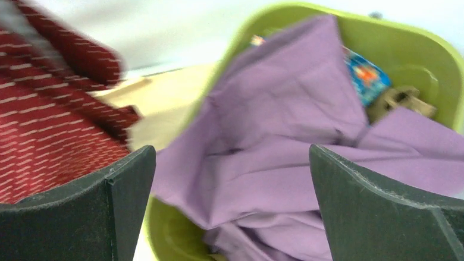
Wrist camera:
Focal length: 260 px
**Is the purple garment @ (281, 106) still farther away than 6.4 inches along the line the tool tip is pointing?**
no

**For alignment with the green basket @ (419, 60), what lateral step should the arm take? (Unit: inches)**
right by 9.1 inches

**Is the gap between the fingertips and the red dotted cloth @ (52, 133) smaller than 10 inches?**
yes

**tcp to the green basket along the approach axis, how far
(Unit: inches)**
6.9 inches

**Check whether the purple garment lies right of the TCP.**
yes

